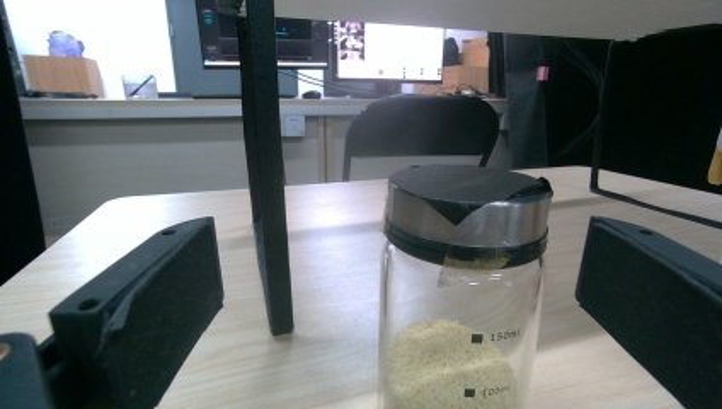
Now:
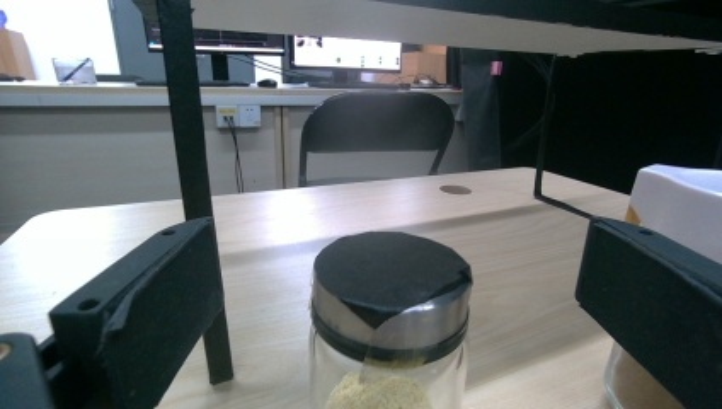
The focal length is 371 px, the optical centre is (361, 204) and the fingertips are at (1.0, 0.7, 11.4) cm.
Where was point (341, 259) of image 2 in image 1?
[416, 170]
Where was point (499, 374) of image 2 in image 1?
[567, 340]
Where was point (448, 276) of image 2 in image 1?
[527, 184]
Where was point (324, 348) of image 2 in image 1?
[397, 268]
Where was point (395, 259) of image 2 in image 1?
[469, 170]
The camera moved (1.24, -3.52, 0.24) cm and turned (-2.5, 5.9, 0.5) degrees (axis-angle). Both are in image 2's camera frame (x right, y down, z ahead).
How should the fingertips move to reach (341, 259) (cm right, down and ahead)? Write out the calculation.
Same point in image 1: (416, 170)
Lens distortion: small
Without the rotation = (416, 170) rotated by (2.5, -5.9, -0.5) degrees = (377, 154)
Shift in y = 154 - 259 = -105 px
Pixels from centre = 154 - 204 = -50 px
Depth = (focal length * move down - pixels from centre * move ahead) / shift = (371 * (-3.52) - (-50) * 0.24) / (-105) = (-1305.92 - (-12)) / (-105) = -1293.92 / (-105) = 12.3 cm
Right of the camera = (x - centre x) * depth / focal length = (341 - 361) * 12.3 / 371 = -0.7 cm
Down from the camera = (y - centre y) * depth / focal length = (259 - 204) * 12.3 / 371 = 1.8 cm
Offset = (right, down, depth) - fingertips = (-0.7, 1.8, 12.3) - (1.0, 0.7, 11.4) = (-1.7, 1.1, 0.9) cm
If I closed now, would that point be between the fingertips? maybe
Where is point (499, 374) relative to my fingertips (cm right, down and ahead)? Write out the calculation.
Same point in image 1: (567, 340)
Lens distortion: small
Without the rotation = (567, 340) rotated by (2.5, -5.9, -0.5) degrees = (518, 314)
Shift in y = 314 - 374 = -60 px
Pixels from centre = 314 - 204 = 110 px
Depth = (focal length * move down - pixels from centre * move ahead) / shift = (371 * (-3.52) - 110 * 0.24) / (-60) = (-1305.92 - 26.4) / (-60) = -1332.32 / (-60) = 22.2 cm
Right of the camera = (x - centre x) * depth / focal length = (499 - 361) * 22.2 / 371 = 8.3 cm
Down from the camera = (y - centre y) * depth / focal length = (374 - 204) * 22.2 / 371 = 10.2 cm
Offset = (right, down, depth) - fingertips = (8.3, 10.2, 22.2) - (1.0, 0.7, 11.4) = (7.3, 9.5, 10.8) cm
If I closed now, would that point be between the fingertips? no
